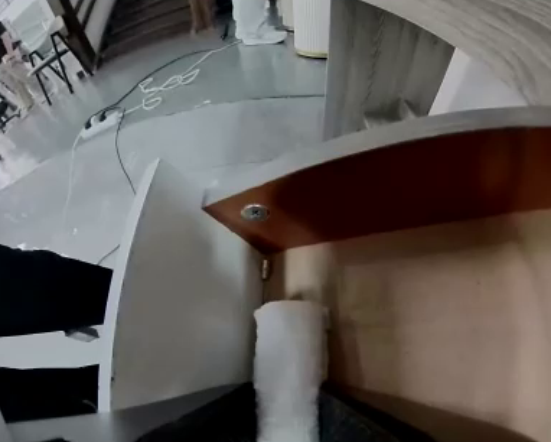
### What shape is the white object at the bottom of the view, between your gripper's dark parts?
It is roughly cylindrical, like a roll.

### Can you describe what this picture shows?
A white roll is held over an open drawer with a pale wooden bottom, with a grey floor, cables and a power strip in the background.

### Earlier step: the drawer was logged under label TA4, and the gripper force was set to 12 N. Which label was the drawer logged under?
The drawer was logged under label TA4.

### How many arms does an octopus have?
An octopus has eight arms.

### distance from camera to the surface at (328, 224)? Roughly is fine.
It's 11 centimeters away.

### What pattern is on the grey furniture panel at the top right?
Wood grain

